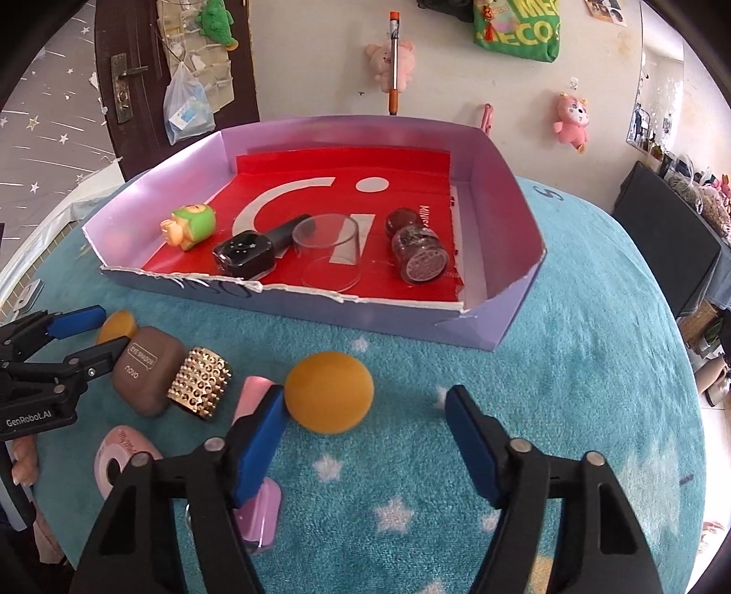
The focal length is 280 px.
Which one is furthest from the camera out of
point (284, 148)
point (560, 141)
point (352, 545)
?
point (560, 141)

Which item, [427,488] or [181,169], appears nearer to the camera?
[427,488]

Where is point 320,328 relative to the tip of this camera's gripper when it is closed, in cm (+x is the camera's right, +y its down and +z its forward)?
(-2.6, -3.0, 2.2)

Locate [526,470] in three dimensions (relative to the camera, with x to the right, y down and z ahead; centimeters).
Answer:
(4.4, 4.2, 5.9)

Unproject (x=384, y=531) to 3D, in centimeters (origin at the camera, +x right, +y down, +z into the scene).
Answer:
(0.7, 8.5, 8.7)

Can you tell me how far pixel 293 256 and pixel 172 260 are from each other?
0.376 feet

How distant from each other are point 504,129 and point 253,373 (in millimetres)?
1253

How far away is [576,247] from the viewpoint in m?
0.202

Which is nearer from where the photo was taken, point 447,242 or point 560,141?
point 447,242

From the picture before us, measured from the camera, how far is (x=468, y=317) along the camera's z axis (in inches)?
4.40

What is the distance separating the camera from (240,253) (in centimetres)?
15.9

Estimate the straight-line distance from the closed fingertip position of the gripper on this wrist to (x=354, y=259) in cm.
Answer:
7.8

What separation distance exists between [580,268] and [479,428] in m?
0.192

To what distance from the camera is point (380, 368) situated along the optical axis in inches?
5.31

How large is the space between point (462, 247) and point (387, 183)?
0.113 meters

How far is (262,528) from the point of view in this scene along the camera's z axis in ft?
0.242

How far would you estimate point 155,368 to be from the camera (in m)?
0.114

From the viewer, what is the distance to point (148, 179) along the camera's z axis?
0.620ft

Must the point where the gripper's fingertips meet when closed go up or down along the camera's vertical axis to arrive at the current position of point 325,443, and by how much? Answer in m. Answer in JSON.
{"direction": "down", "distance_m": 0.018}

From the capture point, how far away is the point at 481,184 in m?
0.207

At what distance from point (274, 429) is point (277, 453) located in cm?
2.4

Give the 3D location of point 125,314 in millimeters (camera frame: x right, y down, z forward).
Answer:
(-166, -2, 140)

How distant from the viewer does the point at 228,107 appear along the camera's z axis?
84.1 cm

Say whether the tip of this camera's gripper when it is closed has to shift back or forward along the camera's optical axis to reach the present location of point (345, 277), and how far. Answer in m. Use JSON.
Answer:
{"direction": "forward", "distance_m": 0.033}

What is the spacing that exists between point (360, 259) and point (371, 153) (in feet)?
0.533

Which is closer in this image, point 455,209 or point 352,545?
point 352,545

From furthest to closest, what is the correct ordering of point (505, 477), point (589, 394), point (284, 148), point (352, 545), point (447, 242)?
point (284, 148) → point (447, 242) → point (589, 394) → point (352, 545) → point (505, 477)
